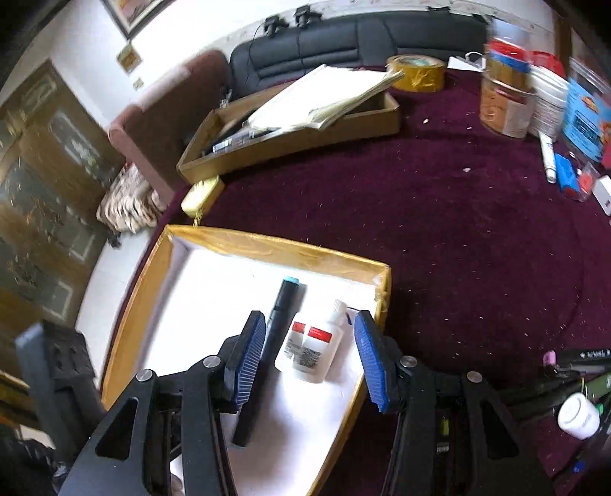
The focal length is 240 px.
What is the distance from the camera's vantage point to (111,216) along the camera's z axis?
151.7 centimetres

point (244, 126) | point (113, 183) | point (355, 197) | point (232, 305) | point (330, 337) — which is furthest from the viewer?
point (113, 183)

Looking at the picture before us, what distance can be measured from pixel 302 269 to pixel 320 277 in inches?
0.62

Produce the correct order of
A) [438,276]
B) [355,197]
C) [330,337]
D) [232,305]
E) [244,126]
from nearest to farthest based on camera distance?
[330,337] < [438,276] < [232,305] < [355,197] < [244,126]

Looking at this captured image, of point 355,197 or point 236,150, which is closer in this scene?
point 355,197

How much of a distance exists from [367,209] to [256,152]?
0.154m

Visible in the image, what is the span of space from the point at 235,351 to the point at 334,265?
9.6 cm

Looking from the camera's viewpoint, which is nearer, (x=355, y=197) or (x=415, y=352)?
(x=415, y=352)

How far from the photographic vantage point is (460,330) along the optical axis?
136mm

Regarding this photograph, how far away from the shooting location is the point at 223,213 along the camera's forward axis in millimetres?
266

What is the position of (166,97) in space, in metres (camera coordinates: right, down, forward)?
(-0.741, -0.850, 0.856)

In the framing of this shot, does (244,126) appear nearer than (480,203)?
No

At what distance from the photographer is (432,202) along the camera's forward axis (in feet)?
0.626

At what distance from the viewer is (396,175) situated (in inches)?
8.56

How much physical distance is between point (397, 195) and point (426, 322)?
0.122m

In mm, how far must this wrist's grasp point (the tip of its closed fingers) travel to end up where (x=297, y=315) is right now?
16

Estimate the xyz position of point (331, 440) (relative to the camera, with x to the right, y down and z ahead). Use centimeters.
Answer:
(1.7, 12.3, 12.2)

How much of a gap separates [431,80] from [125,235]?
2.685 m

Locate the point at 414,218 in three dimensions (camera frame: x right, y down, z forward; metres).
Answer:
(0.095, -0.035, 0.190)

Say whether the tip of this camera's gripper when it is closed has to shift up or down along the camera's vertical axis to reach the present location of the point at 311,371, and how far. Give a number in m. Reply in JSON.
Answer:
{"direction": "down", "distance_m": 0.030}

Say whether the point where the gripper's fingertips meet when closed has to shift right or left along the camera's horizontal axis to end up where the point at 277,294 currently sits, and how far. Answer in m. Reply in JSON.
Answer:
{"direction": "left", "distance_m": 0.025}

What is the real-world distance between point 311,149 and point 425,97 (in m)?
0.225

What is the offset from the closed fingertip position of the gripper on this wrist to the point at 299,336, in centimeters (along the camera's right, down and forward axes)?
(-0.5, 1.1, 0.6)

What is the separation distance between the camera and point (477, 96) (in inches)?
9.81

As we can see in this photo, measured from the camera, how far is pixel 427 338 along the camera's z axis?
143mm

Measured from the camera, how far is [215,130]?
0.366 meters

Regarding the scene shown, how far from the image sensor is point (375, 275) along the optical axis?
0.147m
